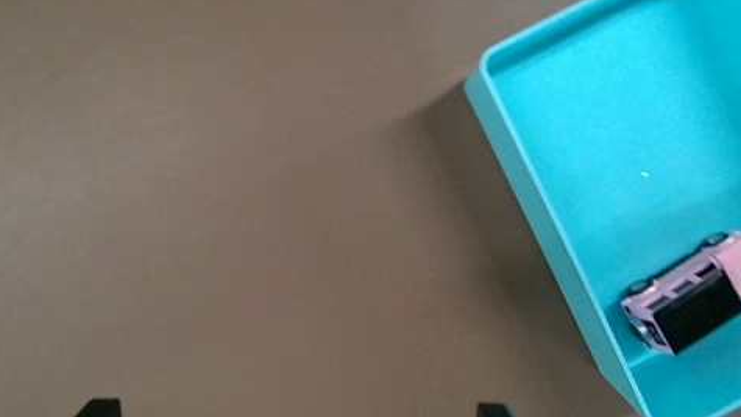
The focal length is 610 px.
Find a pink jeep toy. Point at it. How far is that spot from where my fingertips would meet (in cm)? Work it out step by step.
Where the fingertips would meet: at (305, 416), depth ≈ 16.4 cm
Pink jeep toy: at (682, 303), depth ≈ 49.7 cm
Forward = object depth − fingertip depth = 49.7 − 16.4 = 33.3 cm
Right of the fingertips ≈ 29.0 cm
Down from the fingertips ≈ 2.9 cm
Distance = √(forward² + right² + down²) = √(33.3² + 29.0² + 2.9²) = 44.3 cm
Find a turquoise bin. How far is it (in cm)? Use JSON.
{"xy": [659, 116], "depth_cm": 53.7}
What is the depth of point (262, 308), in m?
0.53
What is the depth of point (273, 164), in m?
0.53
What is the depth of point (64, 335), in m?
0.53
